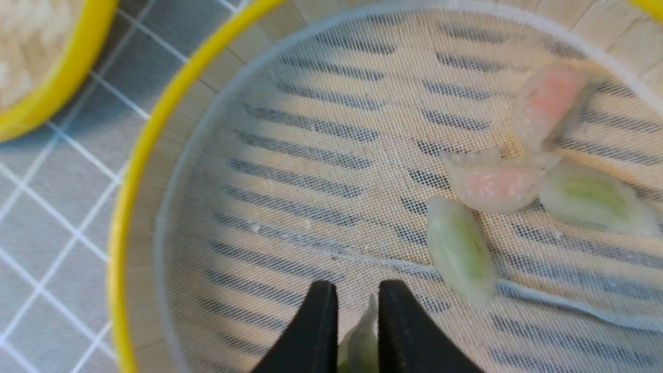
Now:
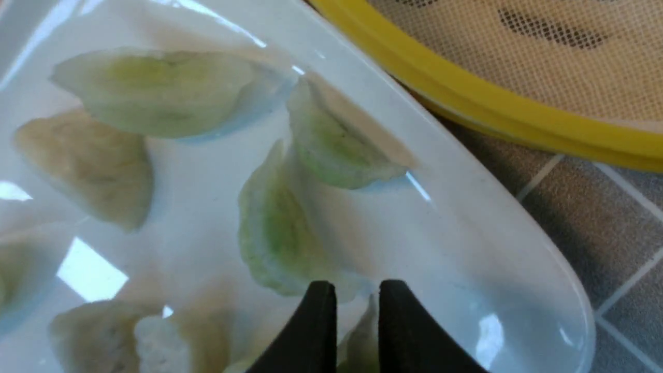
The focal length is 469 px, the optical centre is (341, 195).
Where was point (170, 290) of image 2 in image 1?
out of view
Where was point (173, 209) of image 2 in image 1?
out of view
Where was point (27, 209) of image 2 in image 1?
out of view
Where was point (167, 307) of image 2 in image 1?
out of view
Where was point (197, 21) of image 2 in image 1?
out of view
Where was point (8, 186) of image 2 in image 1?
out of view
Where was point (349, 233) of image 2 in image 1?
out of view
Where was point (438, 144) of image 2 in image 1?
out of view
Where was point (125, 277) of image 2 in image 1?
out of view
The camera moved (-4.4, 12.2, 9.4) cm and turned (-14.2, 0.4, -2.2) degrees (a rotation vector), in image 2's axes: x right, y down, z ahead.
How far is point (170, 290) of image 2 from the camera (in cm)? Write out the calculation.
In image 1: out of view, so can't triangulate
Estimated depth ~ 18.9 cm
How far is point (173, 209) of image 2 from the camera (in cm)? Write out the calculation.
In image 1: out of view, so can't triangulate
Estimated depth ~ 18.8 cm
